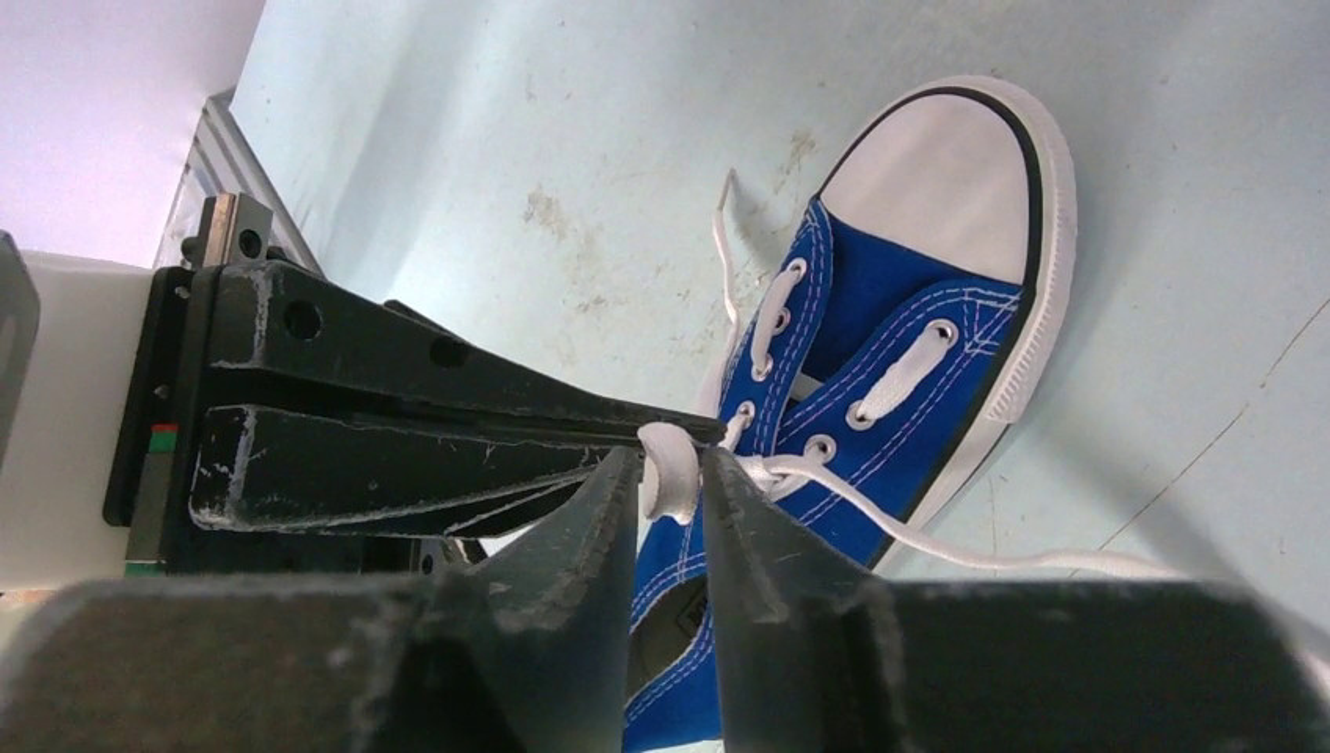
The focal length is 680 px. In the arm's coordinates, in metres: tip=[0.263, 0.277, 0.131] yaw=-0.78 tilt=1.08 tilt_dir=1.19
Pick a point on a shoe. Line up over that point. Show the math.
Shoe: pixel (888, 356)
Spot straight below the gripper: (796, 447)
Offset right in the image ≈ 0.022 m
Offset up in the image ≈ 0.026 m
Image right, in the arm's axes = (cos(yaw), sin(yaw)) = (cos(-0.78), sin(-0.78)) = (0.711, -0.703)
Image up, in the arm's axes = (-sin(yaw), cos(yaw)) = (0.703, 0.711)
Move = offset right × image right + offset up × image up = 0.022 × (0.711, -0.703) + 0.026 × (0.703, 0.711) = (0.034, 0.003) m
Target = tip + move = (0.263, 0.277) + (0.034, 0.003) = (0.297, 0.280) m
Distance to move = √(0.034² + 0.003²) = 0.034 m
Lined up before the move (within 0.02 m)? 0.034 ≥ 0.02, so no
